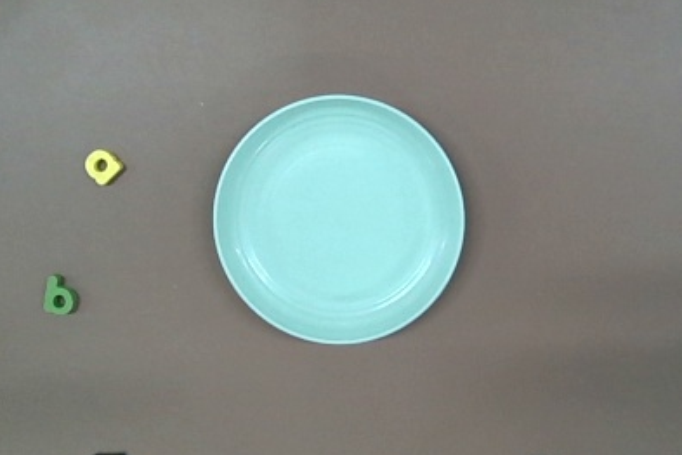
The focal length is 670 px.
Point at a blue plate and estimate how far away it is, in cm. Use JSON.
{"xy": [341, 212], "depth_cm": 55.1}
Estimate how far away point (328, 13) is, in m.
0.53
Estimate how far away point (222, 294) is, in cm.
56.8
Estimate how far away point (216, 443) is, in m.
0.59
